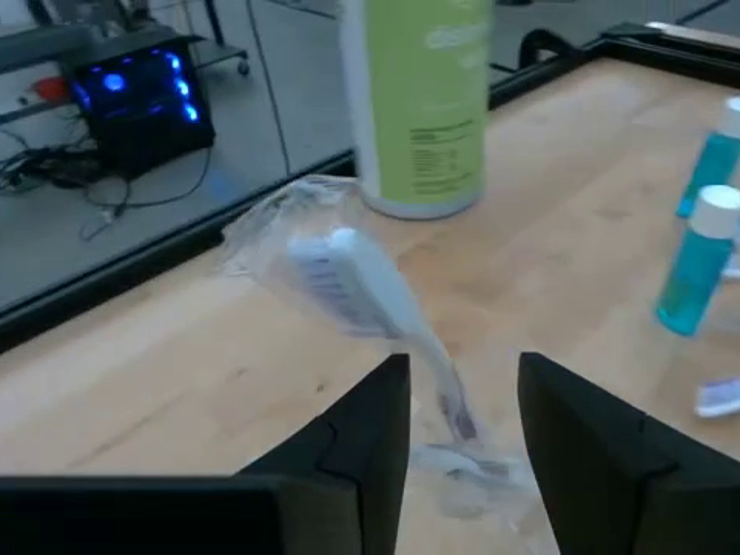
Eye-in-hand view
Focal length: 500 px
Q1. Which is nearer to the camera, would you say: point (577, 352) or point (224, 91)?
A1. point (577, 352)

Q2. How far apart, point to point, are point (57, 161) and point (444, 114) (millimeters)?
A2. 2618

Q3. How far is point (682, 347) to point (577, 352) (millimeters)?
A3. 63

